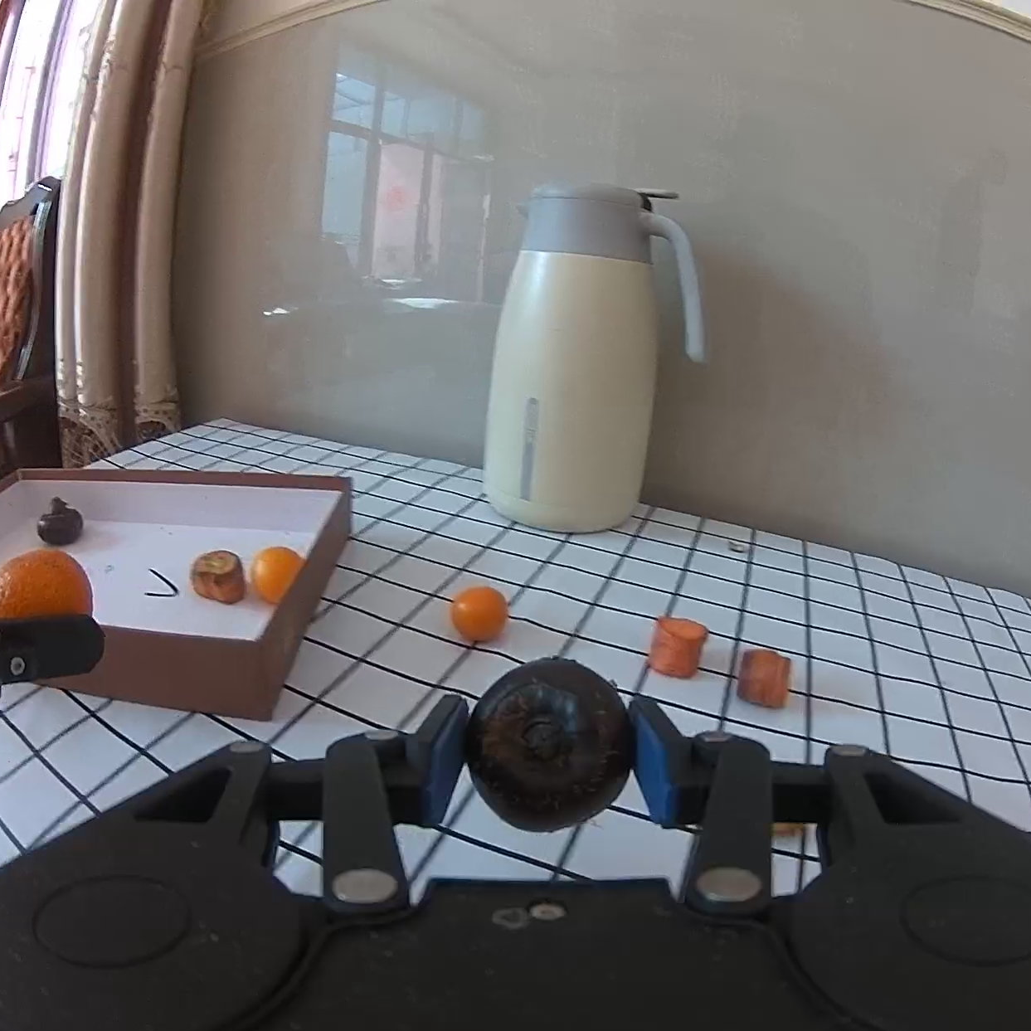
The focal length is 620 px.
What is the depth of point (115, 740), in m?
0.235
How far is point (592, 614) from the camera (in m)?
0.391
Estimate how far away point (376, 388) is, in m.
0.657
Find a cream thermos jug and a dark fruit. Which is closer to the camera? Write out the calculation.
Cream thermos jug: pixel (575, 342), depth ≈ 43.0 cm
Dark fruit: pixel (547, 743), depth ≈ 12.7 cm
Compare the depths: 12.7 < 43.0
Closer to the camera: dark fruit
